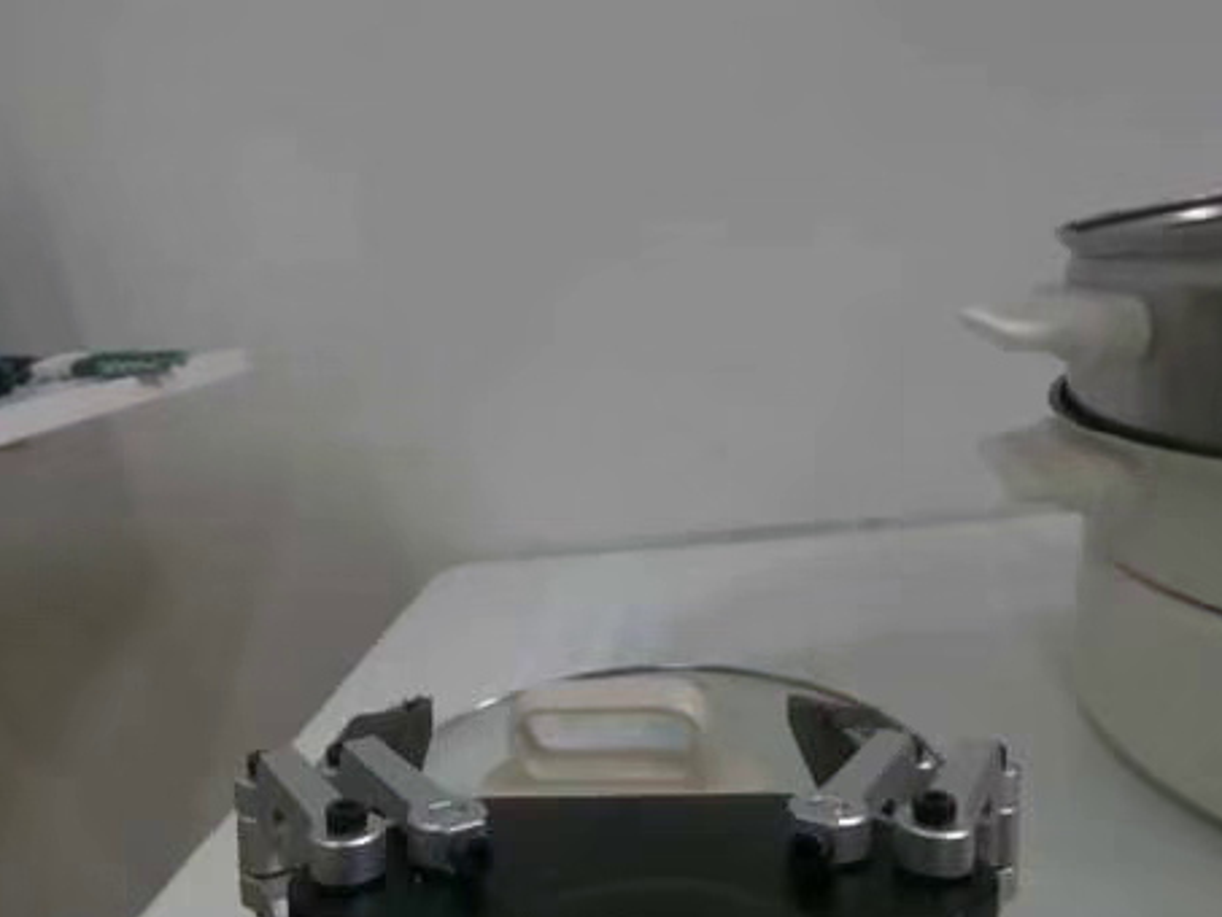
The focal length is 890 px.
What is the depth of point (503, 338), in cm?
70.5
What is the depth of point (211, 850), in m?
0.40
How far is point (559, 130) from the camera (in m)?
0.65
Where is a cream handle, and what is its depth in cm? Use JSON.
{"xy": [1088, 324], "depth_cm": 30.9}
